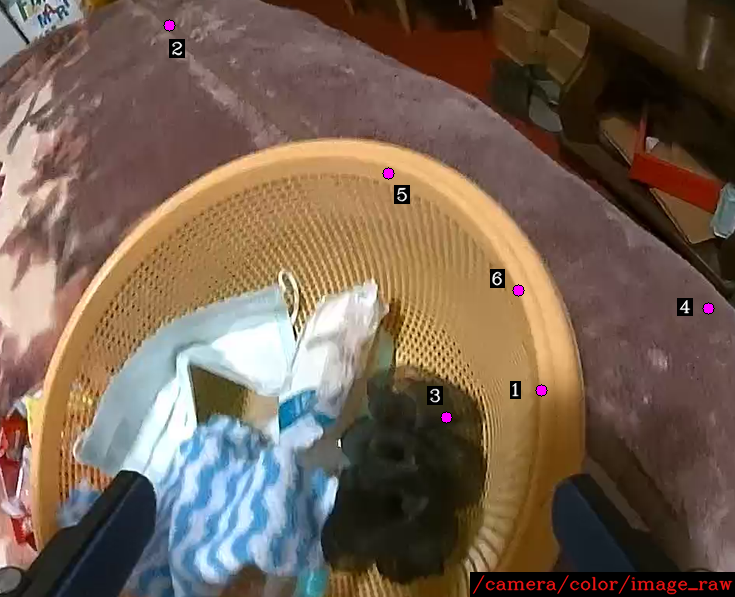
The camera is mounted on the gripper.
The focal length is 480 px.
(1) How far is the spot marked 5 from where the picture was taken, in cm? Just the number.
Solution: 20.5
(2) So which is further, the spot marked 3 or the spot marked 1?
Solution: spot marked 3
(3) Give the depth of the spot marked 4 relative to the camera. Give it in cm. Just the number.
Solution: 27.2
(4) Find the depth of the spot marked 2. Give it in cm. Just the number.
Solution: 64.9
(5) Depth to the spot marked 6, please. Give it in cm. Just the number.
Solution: 15.2
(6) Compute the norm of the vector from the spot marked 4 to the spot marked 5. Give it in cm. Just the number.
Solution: 24.3
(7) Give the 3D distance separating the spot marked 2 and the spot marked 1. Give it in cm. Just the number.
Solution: 79.8
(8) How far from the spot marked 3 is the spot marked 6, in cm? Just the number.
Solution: 7.7
